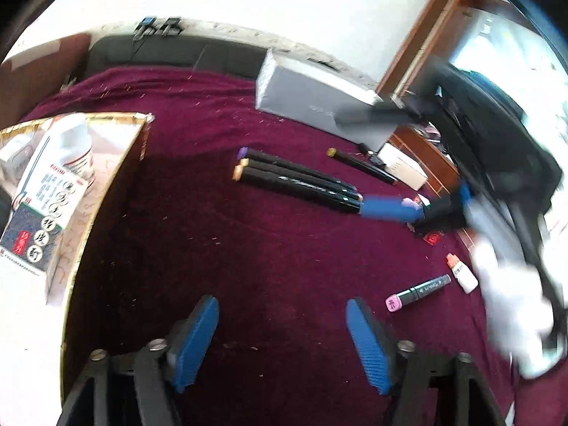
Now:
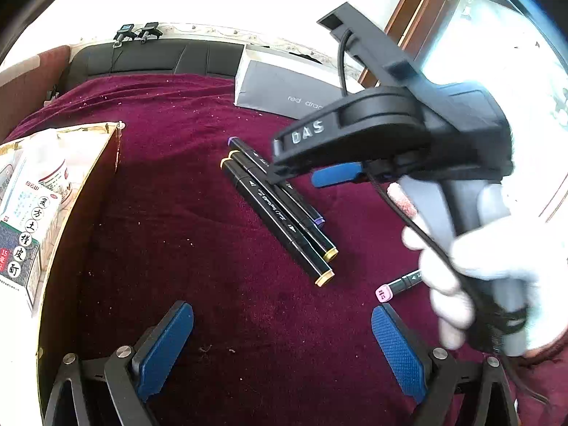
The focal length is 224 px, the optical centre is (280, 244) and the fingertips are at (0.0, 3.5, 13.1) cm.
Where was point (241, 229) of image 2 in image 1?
[265, 232]
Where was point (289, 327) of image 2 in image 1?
[308, 329]
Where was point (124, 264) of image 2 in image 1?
[149, 258]
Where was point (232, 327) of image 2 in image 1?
[255, 326]
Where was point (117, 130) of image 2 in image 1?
[146, 122]
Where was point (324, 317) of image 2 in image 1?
[339, 322]
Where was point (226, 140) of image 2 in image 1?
[249, 143]
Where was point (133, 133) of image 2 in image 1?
[158, 126]
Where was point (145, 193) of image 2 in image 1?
[171, 188]
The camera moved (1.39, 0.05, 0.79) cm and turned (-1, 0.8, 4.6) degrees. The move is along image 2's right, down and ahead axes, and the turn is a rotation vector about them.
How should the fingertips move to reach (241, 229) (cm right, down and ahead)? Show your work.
Same point in image 1: (265, 232)
Lens distortion: small
Corrected for the turn = (265, 232) rotated by (1, -0.8, -4.6) degrees = (261, 229)
Disparity in x = 261 - 241 = 20 px
Pixels from centre = 261 - 280 = -19 px
Depth = (focal length * move right - pixels from centre * move ahead) / disparity = (224 * 1.39 - (-19) * 0.79) / 20 = (311.36 - (-15.01)) / 20 = 326.37 / 20 = 16.3 cm
Right of the camera = (x - centre x) * depth / focal length = (241 - 280) * 16.3 / 224 = -2.8 cm
Down from the camera = (y - centre y) * depth / focal length = (229 - 244) * 16.3 / 224 = -1.1 cm
Offset = (right, down, depth) - fingertips = (-2.8, -1.1, 16.3) - (0.0, 3.5, 13.1) = (-2.8, -4.6, 3.2) cm
Between the fingers? no
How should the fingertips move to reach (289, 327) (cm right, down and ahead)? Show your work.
Same point in image 1: (308, 329)
Lens distortion: too large to triangulate
Estimated depth ~ 12.5 cm
Right of the camera ~ 0.5 cm
Down from the camera ~ 4.9 cm
Offset = (right, down, depth) - fingertips = (0.5, 4.9, 12.5) - (0.0, 3.5, 13.1) = (0.5, 1.4, -0.6) cm
Between the fingers? maybe
